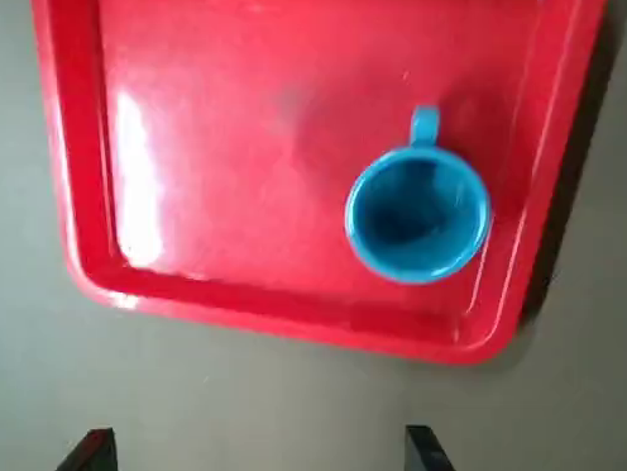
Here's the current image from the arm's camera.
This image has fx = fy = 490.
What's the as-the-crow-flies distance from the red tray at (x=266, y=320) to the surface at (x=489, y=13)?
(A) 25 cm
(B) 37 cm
A
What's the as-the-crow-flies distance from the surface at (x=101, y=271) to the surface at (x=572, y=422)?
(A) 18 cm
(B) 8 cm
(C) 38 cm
C
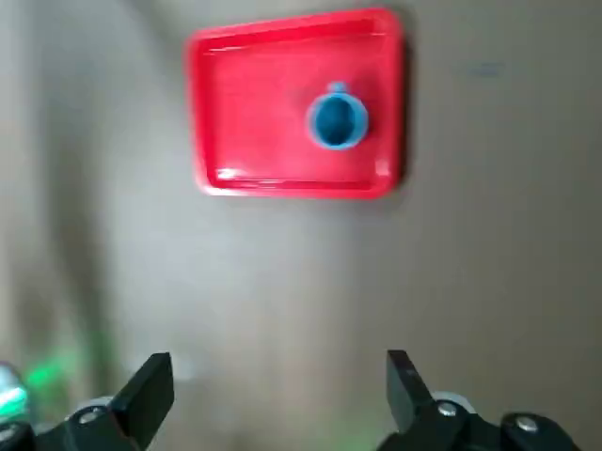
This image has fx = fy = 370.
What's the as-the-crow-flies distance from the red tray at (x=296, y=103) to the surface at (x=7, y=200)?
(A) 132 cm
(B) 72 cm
B
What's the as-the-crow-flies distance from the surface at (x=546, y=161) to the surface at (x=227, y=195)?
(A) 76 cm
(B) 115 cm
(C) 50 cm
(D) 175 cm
C
